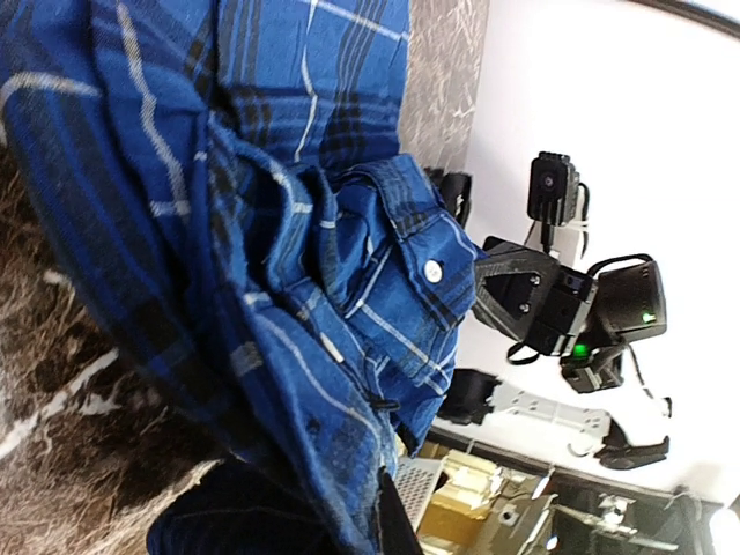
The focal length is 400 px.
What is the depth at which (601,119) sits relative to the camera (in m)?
0.598

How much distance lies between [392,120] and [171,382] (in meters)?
0.225

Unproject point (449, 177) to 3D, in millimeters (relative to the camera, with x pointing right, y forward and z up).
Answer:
(111, 474, 126)

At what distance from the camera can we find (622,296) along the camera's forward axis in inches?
11.30

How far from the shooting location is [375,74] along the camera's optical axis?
0.752 ft

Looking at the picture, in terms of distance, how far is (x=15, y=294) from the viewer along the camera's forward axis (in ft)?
0.286

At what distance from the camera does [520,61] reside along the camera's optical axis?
632 mm

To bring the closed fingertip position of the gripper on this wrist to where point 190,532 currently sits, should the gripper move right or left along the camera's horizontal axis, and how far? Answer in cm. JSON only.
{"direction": "left", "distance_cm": 6.0}

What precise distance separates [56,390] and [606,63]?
0.850 metres

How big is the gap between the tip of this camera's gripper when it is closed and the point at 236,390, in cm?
5.5

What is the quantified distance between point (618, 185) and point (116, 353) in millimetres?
775

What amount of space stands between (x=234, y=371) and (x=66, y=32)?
4.43 inches

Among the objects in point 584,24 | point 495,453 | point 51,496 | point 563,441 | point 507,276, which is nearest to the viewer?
point 51,496

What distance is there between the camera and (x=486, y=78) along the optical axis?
668mm

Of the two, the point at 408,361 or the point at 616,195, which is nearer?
the point at 408,361

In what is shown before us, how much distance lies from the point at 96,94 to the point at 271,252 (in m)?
0.083

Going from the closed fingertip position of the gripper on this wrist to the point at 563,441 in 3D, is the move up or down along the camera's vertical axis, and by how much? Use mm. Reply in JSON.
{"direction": "down", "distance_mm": 188}

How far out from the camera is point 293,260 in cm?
15.9

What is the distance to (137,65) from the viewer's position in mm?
93

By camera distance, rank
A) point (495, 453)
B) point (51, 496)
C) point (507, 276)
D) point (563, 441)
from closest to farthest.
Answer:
point (51, 496)
point (507, 276)
point (563, 441)
point (495, 453)

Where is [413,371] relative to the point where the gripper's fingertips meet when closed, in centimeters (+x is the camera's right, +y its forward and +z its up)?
(2.5, 10.8, 0.6)

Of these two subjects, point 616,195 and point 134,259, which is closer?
point 134,259

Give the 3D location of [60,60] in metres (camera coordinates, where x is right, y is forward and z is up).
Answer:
(-0.080, 0.073, 0.058)

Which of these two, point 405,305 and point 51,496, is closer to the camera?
point 51,496

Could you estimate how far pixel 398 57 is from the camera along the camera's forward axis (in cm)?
24.3

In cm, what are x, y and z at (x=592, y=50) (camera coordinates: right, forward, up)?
(43.5, 56.8, 42.7)

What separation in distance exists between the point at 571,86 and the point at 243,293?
74.4 cm
